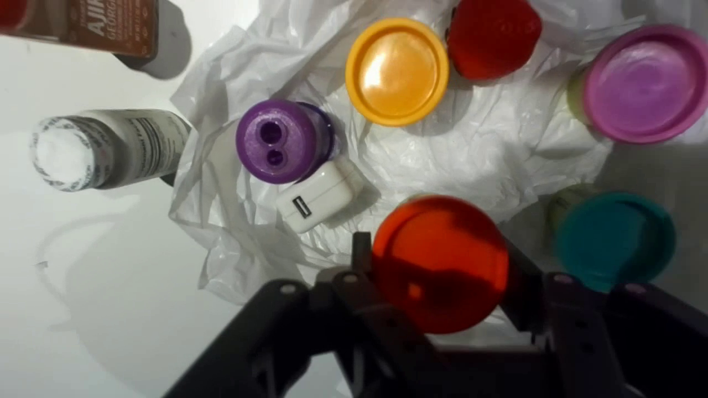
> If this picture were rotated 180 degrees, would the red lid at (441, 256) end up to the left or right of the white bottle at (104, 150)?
Left
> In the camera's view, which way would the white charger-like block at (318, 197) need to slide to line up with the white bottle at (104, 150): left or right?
Left
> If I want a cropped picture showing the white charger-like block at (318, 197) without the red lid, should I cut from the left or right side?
Right
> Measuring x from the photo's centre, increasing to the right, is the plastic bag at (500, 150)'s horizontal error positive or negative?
Positive
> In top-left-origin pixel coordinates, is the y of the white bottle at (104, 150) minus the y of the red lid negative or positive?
Negative
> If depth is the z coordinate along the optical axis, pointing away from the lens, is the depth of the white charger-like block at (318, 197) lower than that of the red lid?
No
